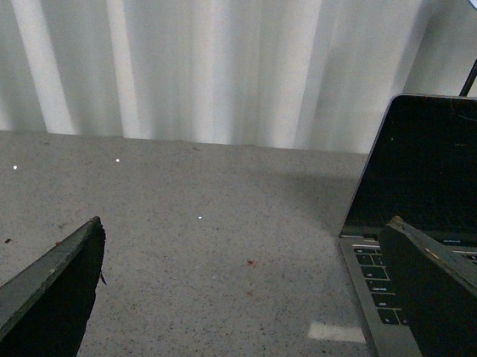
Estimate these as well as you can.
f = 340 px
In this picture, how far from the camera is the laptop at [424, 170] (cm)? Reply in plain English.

The camera is separated from the laptop at [424, 170] by 37.2 cm.

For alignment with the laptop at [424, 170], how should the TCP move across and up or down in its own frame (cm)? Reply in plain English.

To center the laptop at [424, 170] on the tool axis, the gripper moves 22.8 cm to the right and 12.8 cm down.

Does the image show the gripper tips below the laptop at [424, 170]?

Yes.

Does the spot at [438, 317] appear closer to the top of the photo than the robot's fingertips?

No.

